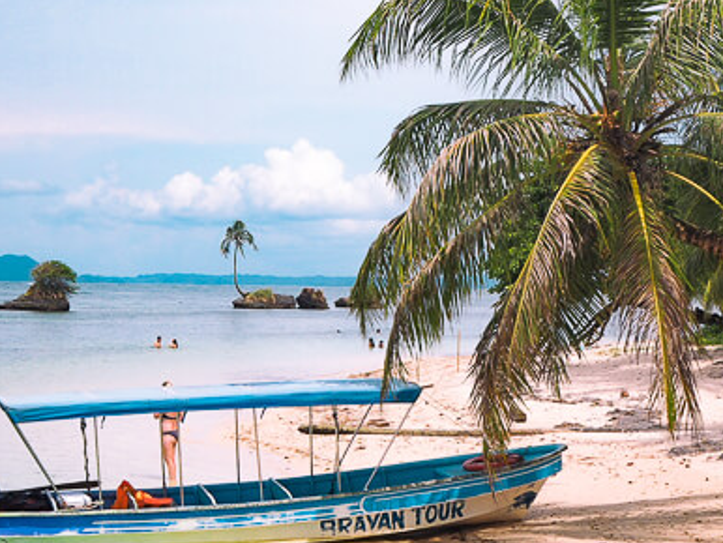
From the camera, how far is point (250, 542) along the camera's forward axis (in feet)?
43.8

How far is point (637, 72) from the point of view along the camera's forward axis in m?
11.1

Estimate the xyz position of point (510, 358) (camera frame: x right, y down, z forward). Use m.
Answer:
(1.53, 0.89, 10.71)

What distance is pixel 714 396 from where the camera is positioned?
76.0 feet

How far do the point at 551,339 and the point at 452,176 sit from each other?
258 cm

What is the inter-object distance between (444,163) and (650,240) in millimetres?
2260

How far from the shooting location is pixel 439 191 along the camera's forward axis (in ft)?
35.6

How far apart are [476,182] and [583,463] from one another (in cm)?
809

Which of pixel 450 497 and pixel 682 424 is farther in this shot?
pixel 682 424

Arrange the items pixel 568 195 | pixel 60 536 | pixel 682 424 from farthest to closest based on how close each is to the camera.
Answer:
pixel 682 424
pixel 60 536
pixel 568 195

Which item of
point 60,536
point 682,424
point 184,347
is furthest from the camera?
point 184,347

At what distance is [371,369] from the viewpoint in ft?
140

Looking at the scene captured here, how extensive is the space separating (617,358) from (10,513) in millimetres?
24720

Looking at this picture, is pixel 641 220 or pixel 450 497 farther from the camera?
pixel 450 497

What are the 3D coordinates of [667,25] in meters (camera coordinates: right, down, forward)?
(3.26, -2.62, 10.94)

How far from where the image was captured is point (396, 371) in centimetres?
1269

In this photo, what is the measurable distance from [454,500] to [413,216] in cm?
433

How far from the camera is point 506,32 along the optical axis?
39.4 ft

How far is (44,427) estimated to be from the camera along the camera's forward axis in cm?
2727

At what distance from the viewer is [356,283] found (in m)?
11.6

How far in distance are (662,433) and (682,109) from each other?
10005 millimetres

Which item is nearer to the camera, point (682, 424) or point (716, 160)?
point (716, 160)

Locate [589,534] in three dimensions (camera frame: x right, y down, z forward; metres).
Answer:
(2.82, 3.25, 12.98)
